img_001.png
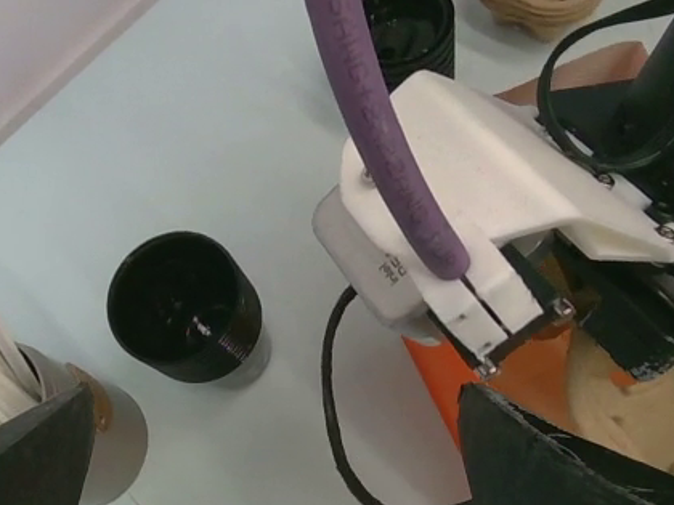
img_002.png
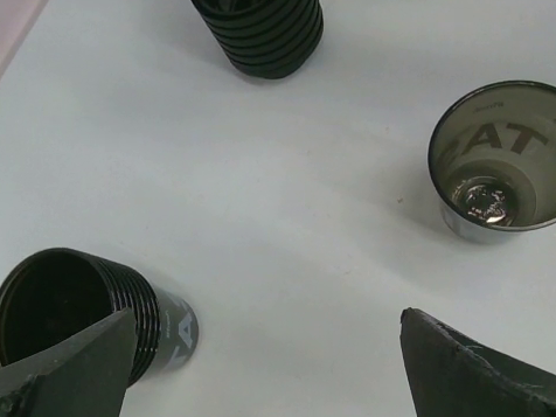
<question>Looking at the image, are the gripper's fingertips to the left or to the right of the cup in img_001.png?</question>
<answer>right</answer>
